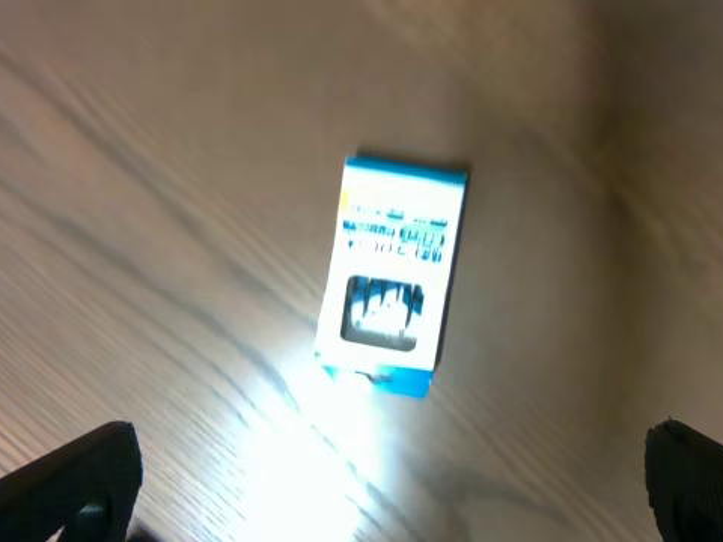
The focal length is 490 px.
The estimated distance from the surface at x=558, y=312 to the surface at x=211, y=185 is 0.248 m.
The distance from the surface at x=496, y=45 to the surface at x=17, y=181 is 0.339 m.
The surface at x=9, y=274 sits 0.364 m from the camera.
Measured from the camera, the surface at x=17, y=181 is 0.360 m away.
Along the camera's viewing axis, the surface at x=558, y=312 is 0.314 m out.
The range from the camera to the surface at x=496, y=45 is 0.311 m.
